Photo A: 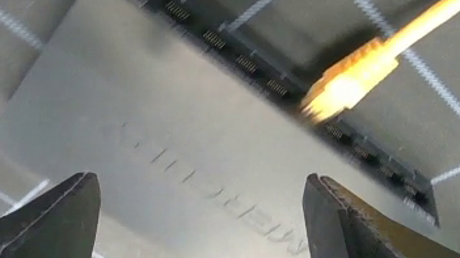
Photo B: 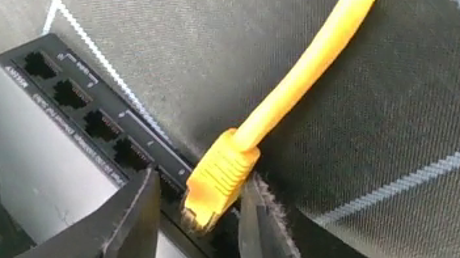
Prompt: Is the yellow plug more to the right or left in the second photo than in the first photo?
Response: Left.

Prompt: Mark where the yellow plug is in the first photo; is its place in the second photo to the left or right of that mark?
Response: Left.

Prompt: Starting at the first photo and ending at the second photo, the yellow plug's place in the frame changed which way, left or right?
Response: Left.

